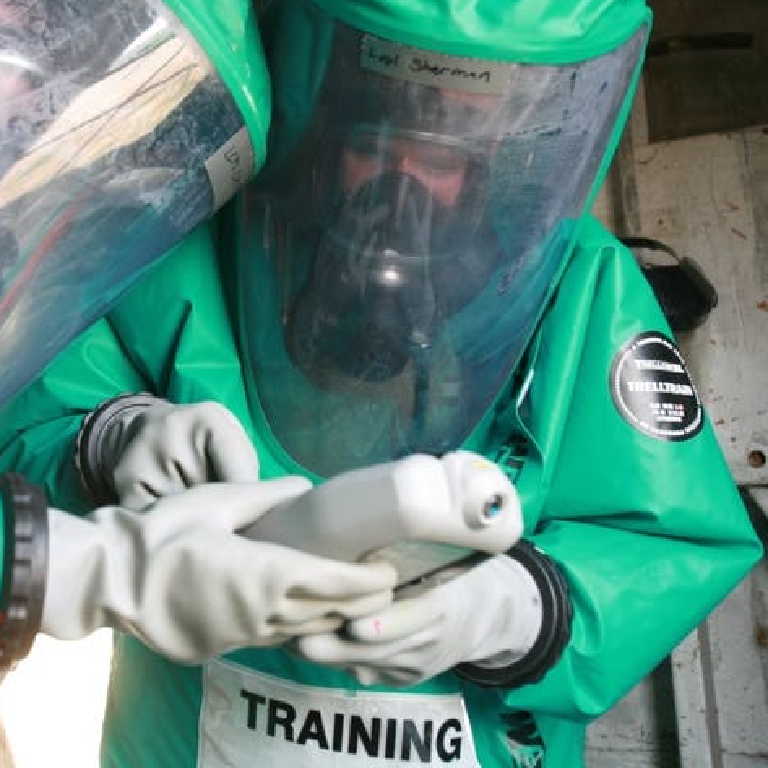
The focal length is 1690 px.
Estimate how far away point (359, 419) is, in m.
1.467
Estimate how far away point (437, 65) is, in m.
1.303
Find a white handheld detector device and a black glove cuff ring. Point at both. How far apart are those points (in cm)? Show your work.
White handheld detector device: pixel (403, 513), depth ≈ 102.4 cm
Black glove cuff ring: pixel (20, 572), depth ≈ 100.8 cm
Gap across the image ≈ 23.4 cm
Depth gap = 102.4 - 100.8 = 1.6 cm
Distance = √(gap across the image² + depth gap²) = √(23.4² + 1.6²) = 23.5 cm
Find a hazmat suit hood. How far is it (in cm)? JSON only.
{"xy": [419, 140], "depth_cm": 134.2}
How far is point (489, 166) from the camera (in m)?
1.353
